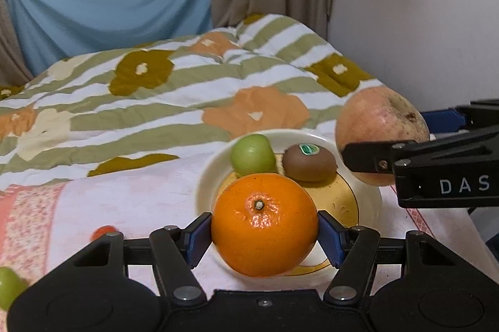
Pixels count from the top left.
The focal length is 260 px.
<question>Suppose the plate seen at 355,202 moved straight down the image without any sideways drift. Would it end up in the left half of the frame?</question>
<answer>no</answer>
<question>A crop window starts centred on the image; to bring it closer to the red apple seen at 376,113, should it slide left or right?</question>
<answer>right</answer>
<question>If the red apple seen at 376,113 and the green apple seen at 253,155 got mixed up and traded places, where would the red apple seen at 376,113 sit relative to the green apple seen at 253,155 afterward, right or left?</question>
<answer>left</answer>
